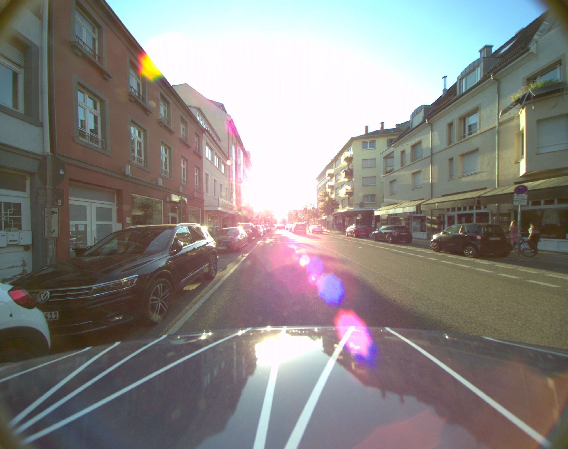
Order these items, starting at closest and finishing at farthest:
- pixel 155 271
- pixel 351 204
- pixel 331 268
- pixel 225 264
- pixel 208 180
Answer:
pixel 155 271 → pixel 331 268 → pixel 225 264 → pixel 208 180 → pixel 351 204

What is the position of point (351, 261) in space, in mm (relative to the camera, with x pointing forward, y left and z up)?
(8467, -2802, -1459)

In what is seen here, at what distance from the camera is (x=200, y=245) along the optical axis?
214 inches

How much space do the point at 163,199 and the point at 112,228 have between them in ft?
11.5

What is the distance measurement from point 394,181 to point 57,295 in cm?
2659

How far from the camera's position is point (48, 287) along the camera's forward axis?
2594 mm

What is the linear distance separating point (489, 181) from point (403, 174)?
888cm

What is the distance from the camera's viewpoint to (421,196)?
60.9ft

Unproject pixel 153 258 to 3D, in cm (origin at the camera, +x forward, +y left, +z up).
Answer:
(370, 244, -60)

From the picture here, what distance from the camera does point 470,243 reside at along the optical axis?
902 cm

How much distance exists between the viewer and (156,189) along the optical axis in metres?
10.7

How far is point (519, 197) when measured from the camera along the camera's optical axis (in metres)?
9.01

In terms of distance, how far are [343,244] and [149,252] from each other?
13303 millimetres

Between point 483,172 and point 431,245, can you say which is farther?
point 483,172

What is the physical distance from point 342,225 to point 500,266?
34.7m

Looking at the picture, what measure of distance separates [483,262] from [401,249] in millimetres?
4521

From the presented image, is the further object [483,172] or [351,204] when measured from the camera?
[351,204]

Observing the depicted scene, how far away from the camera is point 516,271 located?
7.11m

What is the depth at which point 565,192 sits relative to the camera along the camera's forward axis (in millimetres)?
8385

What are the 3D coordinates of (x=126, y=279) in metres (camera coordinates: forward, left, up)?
(2.83, 2.25, -0.75)

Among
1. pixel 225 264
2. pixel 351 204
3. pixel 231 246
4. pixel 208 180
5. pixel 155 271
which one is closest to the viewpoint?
pixel 155 271

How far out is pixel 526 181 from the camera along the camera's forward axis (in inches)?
422

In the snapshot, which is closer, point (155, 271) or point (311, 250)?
point (155, 271)
